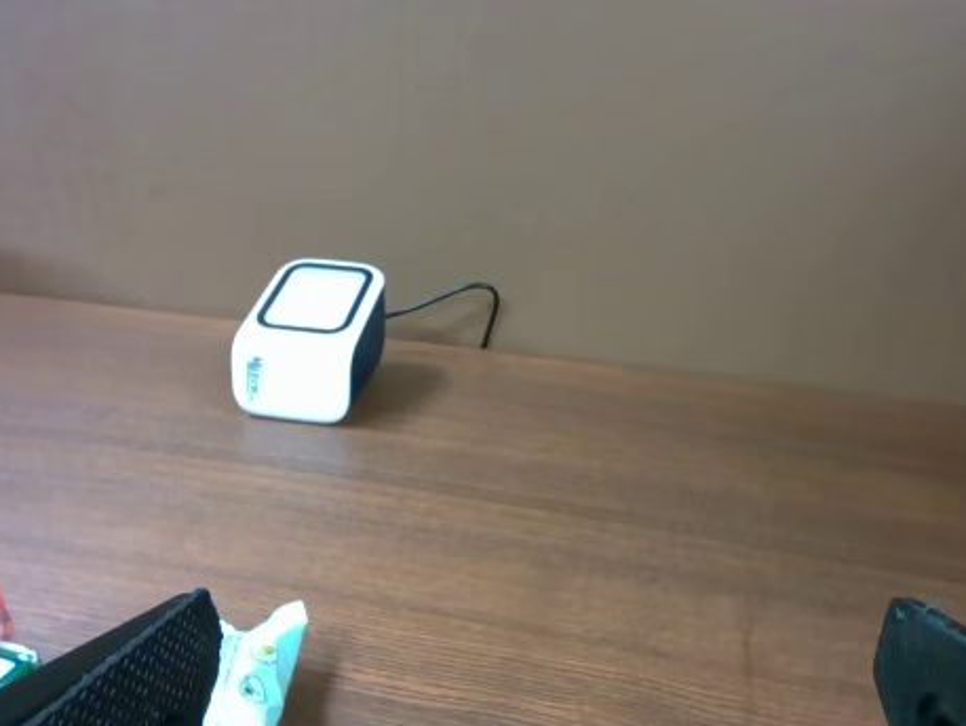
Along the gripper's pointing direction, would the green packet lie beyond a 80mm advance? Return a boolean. true
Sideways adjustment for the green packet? Close to 210mm left.
